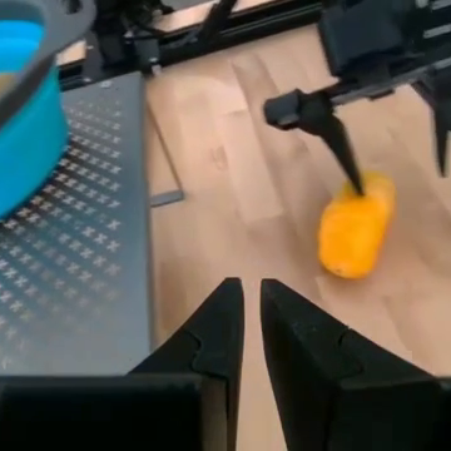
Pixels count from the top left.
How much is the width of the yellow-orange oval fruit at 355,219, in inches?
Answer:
That'd be about 2.0 inches.
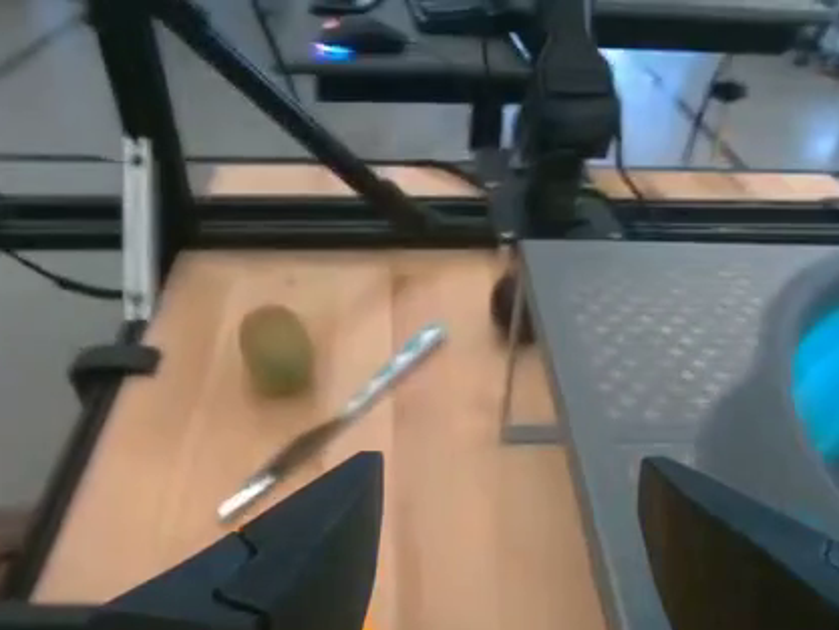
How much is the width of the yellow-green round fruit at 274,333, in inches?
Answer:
That'd be about 1.9 inches.
